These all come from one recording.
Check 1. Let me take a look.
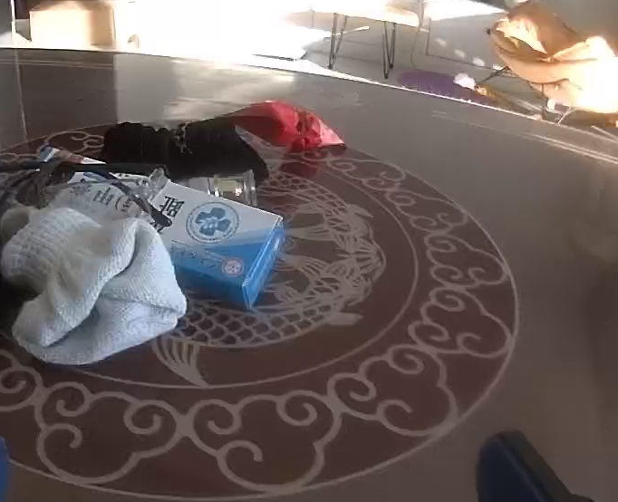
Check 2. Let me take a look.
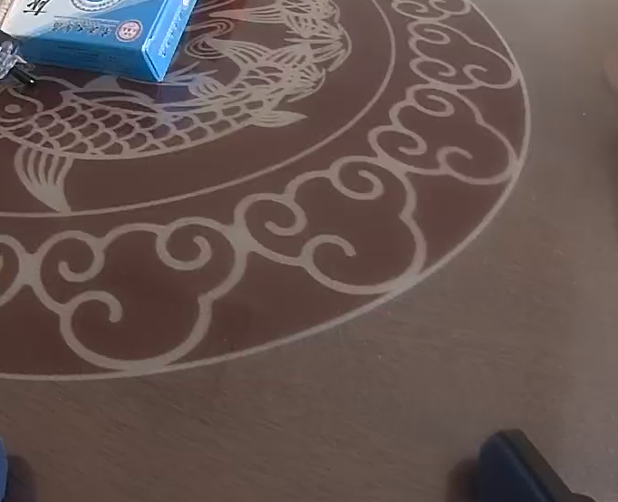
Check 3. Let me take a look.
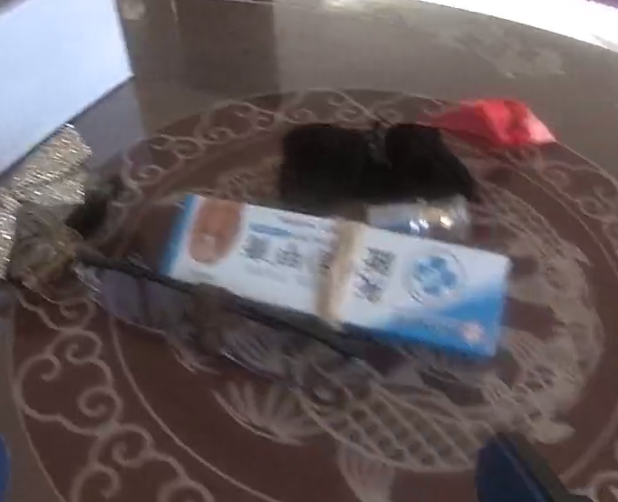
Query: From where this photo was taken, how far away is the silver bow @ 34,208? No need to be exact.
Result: It's about 222 millimetres away.
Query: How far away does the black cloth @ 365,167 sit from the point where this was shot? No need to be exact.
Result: Close to 256 millimetres.
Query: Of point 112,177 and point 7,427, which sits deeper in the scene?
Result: point 112,177
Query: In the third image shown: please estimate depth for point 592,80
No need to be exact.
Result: That's 378 millimetres.
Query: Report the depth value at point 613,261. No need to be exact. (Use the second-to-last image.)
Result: Looks like 157 millimetres.
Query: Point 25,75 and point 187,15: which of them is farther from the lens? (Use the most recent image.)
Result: The more distant is point 187,15.
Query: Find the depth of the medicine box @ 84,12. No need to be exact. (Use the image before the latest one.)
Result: It's roughly 168 millimetres from the lens.
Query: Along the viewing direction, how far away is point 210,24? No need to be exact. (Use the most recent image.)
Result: The camera is 458 millimetres from point 210,24.
